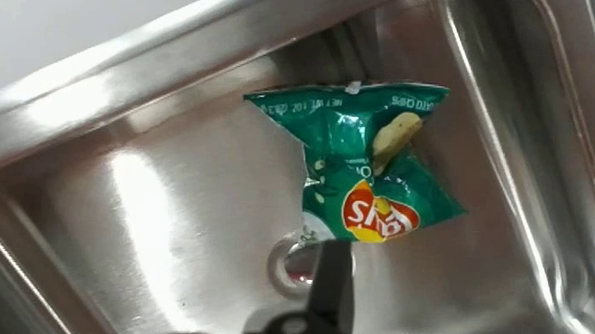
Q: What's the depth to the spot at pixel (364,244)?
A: 419 mm.
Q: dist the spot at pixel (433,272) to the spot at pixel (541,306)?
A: 82 mm.
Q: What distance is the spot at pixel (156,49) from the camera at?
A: 293 mm.
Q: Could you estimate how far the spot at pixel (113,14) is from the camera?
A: 348 mm.
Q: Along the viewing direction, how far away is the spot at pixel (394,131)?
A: 363 mm.
